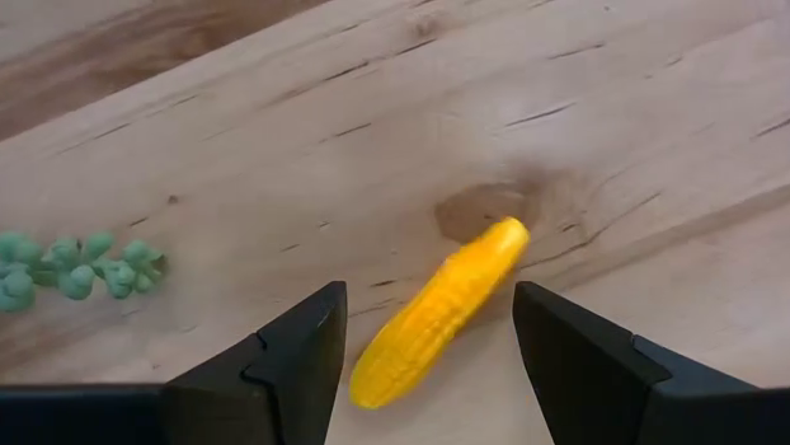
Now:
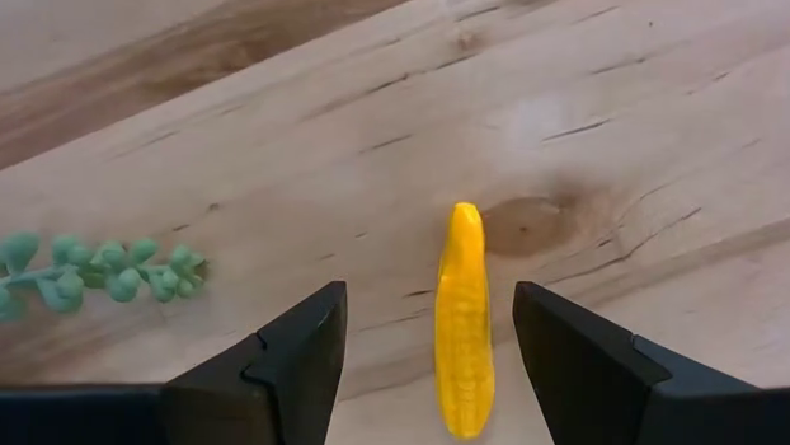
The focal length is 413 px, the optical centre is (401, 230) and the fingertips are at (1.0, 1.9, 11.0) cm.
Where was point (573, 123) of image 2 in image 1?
[534, 109]
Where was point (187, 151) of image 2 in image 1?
[141, 143]
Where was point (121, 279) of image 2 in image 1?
[74, 275]
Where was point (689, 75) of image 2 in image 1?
[646, 58]
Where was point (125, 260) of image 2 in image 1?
[77, 256]
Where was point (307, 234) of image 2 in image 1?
[270, 226]
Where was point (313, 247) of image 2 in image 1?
[276, 238]
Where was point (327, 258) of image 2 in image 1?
[290, 249]
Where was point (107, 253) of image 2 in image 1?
[57, 249]
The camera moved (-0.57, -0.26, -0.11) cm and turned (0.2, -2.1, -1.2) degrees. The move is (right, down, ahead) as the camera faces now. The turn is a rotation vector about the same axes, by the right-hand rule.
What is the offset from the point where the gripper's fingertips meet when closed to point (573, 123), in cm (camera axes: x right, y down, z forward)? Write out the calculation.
Match in image 1: (534, 109)
Lens distortion: small
With the camera's turn undone = (534, 109) rotated by (-0.2, 2.1, 1.2) degrees = (553, 112)
Parallax in x = 553 - 573 = -20 px
Pixels from centre = 553 - 401 = 152 px
Depth = (focal length · move right - pixels from centre · move ahead) / parallax = (413 · (-0.57) - 152 · (-0.11)) / (-20) = (-235.41 - (-16.72)) / (-20) = -218.69 / (-20) = 10.9 cm
Right of the camera = (x - centre x) · depth / focal length = (573 - 401) · 10.9 / 413 = 4.5 cm
Down from the camera = (y - centre y) · depth / focal length = (123 - 230) · 10.9 / 413 = -2.8 cm
From the fingertips = (right, down, depth) - fingertips = (4.5, -2.8, 10.9) - (1.0, 1.9, 11.0) = (3.5, -4.7, -0.1) cm
Between the fingers? no
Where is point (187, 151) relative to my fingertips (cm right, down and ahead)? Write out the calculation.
Match in image 1: (141, 143)
Lens distortion: small
With the camera's turn undone = (141, 143) rotated by (-0.2, 2.1, 1.2) degrees = (164, 141)
Parallax in x = 164 - 187 = -23 px
Pixels from centre = 164 - 401 = -237 px
Depth = (focal length · move right - pixels from centre · move ahead) / parallax = (413 · (-0.57) - (-237) · (-0.11)) / (-23) = (-235.41 - 26.07) / (-23) = -261.48 / (-23) = 11.4 cm
Right of the camera = (x - centre x) · depth / focal length = (187 - 401) · 11.4 / 413 = -5.9 cm
Down from the camera = (y - centre y) · depth / focal length = (151 - 230) · 11.4 / 413 = -2.2 cm
From the fingertips = (right, down, depth) - fingertips = (-5.9, -2.2, 11.4) - (1.0, 1.9, 11.0) = (-6.9, -4.1, 0.4) cm
Between the fingers? no
